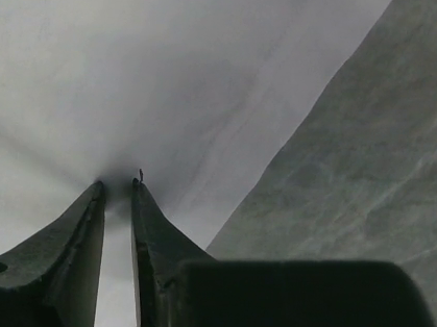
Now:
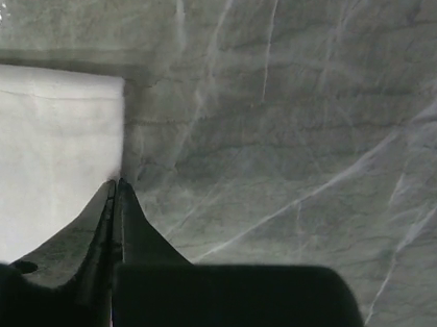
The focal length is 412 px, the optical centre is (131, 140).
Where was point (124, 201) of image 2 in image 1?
on the gripper
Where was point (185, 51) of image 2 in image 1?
[434, 128]
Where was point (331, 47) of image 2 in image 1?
out of view
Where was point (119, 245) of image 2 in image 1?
on the gripper
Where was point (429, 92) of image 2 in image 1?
out of view
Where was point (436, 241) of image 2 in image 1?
out of view
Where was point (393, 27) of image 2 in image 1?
out of view
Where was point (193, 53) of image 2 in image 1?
out of view
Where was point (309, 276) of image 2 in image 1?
on the gripper
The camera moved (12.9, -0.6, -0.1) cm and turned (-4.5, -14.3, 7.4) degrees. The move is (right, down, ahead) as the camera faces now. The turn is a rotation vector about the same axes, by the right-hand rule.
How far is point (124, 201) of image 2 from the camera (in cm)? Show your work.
In image 1: it moves with the camera, so can't triangulate
Estimated depth ≈ 12.2 cm
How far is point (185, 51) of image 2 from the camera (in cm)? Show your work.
In image 1: (434, 128)
Lens distortion: too large to triangulate
Estimated depth ≈ 11.9 cm
